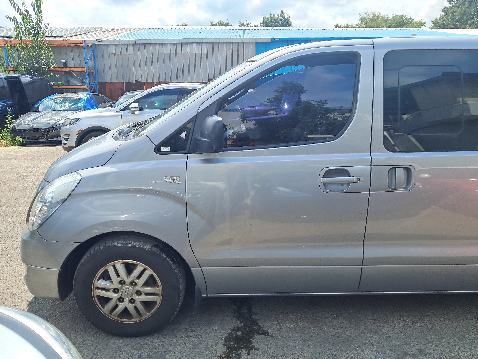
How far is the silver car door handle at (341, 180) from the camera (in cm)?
212.6
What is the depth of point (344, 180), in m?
2.105
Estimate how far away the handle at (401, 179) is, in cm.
215.1
